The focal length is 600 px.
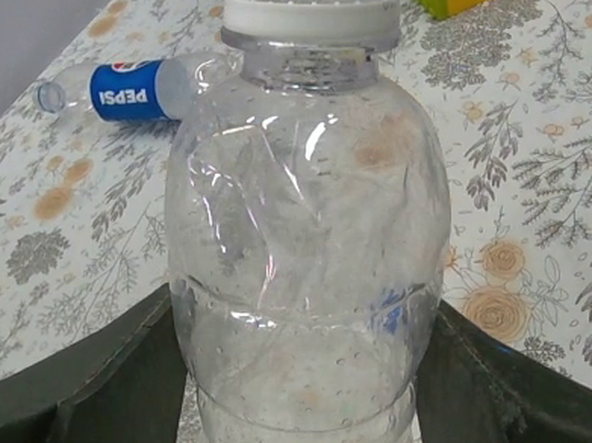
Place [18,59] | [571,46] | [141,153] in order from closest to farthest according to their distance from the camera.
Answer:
1. [571,46]
2. [141,153]
3. [18,59]

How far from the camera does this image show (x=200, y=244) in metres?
0.104

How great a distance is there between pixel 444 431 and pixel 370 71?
0.211ft

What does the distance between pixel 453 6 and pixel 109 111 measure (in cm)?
33.6

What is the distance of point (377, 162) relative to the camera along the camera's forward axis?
0.314 ft

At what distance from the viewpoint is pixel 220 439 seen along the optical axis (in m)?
0.125

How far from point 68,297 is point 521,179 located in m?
0.364

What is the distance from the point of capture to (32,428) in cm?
6.5

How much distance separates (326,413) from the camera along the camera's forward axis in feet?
0.366

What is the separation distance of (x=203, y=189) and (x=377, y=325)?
3.8 centimetres

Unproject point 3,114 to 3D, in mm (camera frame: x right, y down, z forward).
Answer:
(-339, -125, 692)

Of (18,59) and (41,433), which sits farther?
(18,59)

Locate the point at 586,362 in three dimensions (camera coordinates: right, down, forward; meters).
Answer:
(0.166, 0.080, 0.333)

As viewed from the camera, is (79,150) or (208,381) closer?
(208,381)

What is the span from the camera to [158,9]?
0.732m

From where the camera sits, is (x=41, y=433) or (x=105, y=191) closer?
(x=41, y=433)

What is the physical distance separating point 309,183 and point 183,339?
0.046m

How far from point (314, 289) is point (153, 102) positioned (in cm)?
47.7

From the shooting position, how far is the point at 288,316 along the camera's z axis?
10.2cm

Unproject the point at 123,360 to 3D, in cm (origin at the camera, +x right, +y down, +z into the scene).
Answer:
(-2.8, 2.2, 9.5)

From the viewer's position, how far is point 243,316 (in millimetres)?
104

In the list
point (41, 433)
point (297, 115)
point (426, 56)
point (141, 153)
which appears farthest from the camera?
point (141, 153)

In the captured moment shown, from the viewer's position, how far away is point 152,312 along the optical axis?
121mm
